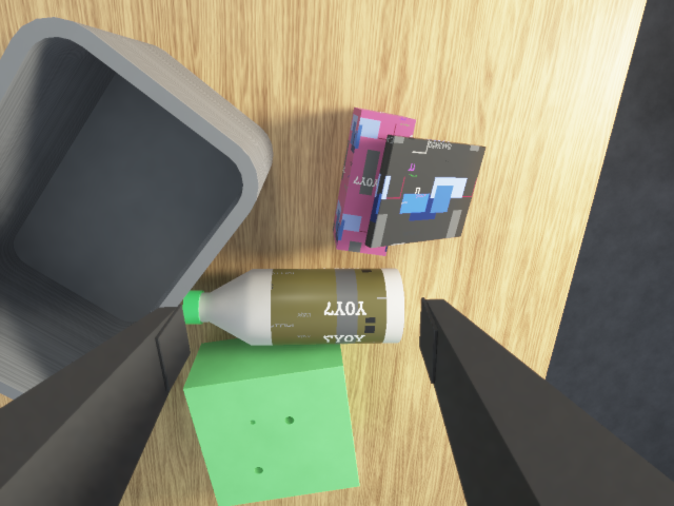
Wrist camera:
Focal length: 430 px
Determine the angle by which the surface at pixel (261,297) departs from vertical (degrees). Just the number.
50
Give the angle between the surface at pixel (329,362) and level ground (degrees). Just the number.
89
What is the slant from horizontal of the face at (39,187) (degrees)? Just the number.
89
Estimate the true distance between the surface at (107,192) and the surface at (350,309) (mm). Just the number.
230
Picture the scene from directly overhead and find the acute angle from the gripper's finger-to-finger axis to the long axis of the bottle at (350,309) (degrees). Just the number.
3
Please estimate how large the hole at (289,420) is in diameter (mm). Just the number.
9
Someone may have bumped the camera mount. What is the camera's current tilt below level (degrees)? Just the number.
69
